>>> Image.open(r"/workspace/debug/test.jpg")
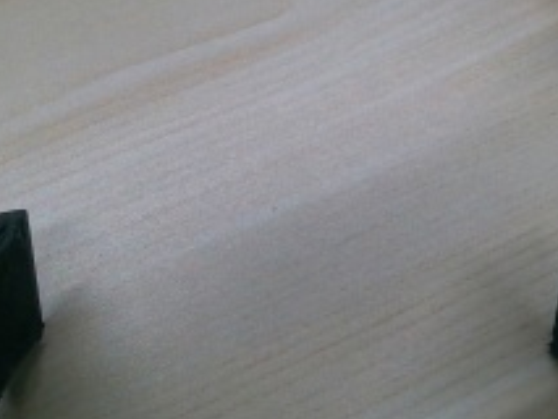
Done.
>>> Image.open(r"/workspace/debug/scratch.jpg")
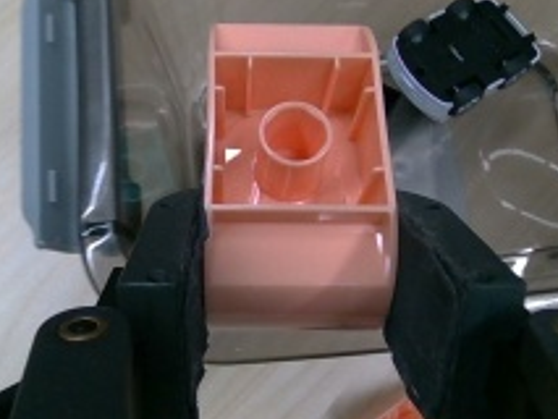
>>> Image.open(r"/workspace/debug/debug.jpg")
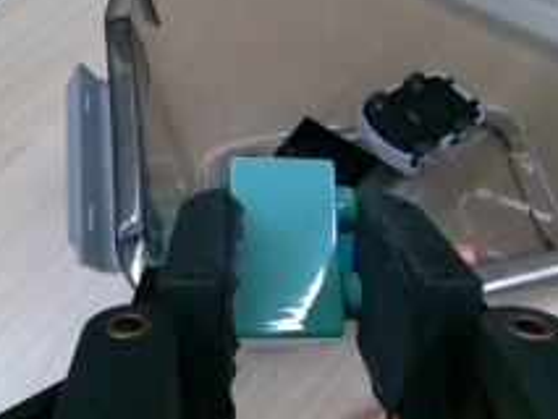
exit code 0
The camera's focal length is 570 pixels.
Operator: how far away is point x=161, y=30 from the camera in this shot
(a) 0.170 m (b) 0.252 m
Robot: (b) 0.252 m
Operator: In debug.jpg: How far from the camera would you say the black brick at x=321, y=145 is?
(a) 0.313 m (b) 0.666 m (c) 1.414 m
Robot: (a) 0.313 m
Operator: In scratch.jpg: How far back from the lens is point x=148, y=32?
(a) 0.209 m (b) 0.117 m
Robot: (a) 0.209 m
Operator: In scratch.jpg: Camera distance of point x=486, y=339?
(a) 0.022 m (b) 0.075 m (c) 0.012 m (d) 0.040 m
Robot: (b) 0.075 m
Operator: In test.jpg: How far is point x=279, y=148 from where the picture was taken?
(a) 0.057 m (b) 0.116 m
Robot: (b) 0.116 m
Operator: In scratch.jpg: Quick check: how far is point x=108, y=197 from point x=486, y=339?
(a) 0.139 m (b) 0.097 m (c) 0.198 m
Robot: (b) 0.097 m
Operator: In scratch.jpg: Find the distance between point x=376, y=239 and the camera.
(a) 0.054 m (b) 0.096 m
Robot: (b) 0.096 m
